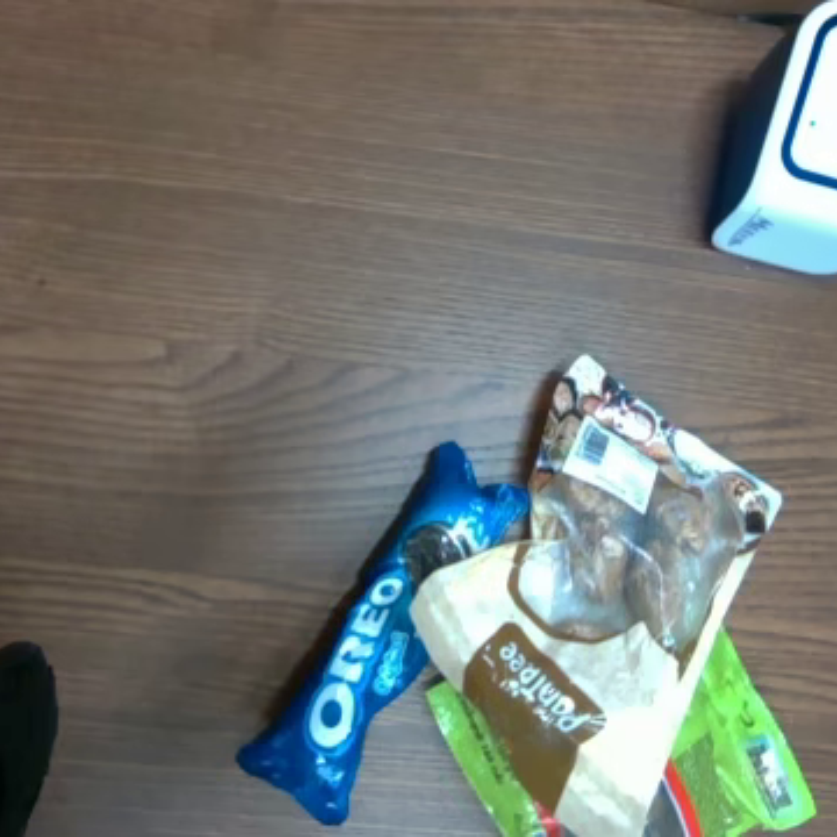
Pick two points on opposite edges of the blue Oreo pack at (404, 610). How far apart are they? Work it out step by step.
True span ≈ 17.6 cm
Edges: (288, 792), (482, 489)
Span in the image = √((482 − 288)² + (792 − 489)²) = 360 px
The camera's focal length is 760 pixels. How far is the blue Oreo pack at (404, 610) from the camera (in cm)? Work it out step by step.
Depth = focal length × true span ÷ span in the image = 760 × 17.6 ÷ 360 = 37.2 cm
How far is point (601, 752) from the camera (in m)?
0.363
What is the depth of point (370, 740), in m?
0.406
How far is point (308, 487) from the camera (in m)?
0.416
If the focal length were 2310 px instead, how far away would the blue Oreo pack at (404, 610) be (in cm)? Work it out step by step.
Depth = focal length × true span ÷ span in the image = 2310 × 17.6 ÷ 360 = 112.9 cm
